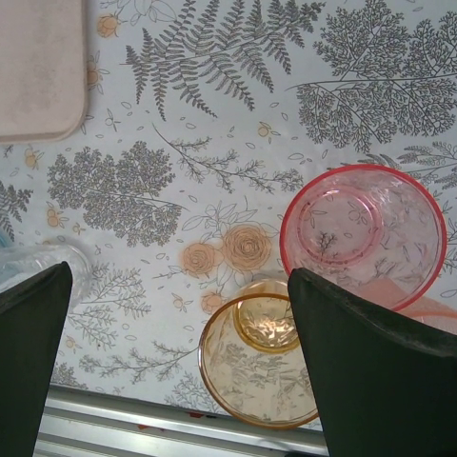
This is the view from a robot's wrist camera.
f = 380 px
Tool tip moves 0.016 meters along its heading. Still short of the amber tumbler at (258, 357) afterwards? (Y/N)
Y
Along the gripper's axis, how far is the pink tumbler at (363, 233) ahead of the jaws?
about 3.8 inches
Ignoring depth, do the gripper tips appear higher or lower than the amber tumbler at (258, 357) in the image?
higher
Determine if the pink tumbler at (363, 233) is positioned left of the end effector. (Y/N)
N
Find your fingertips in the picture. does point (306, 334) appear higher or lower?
lower
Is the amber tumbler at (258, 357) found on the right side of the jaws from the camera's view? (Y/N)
Y
